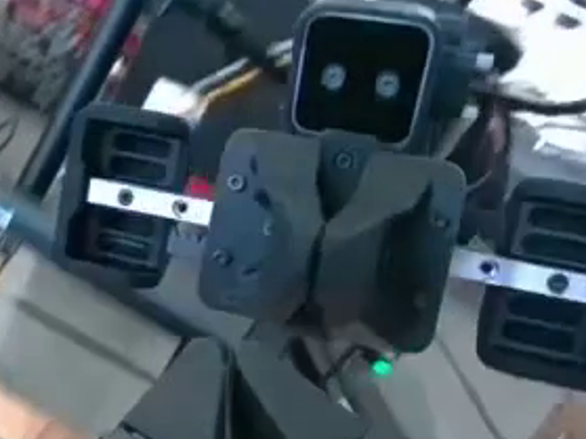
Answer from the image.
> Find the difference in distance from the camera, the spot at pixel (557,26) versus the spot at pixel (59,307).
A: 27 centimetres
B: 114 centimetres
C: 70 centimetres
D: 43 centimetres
B: 114 centimetres
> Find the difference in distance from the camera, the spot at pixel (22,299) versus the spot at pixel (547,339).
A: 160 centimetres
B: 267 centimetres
B: 267 centimetres
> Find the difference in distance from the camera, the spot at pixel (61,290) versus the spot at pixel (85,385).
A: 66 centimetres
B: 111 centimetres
A: 66 centimetres
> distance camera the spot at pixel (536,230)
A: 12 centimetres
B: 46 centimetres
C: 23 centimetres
C: 23 centimetres
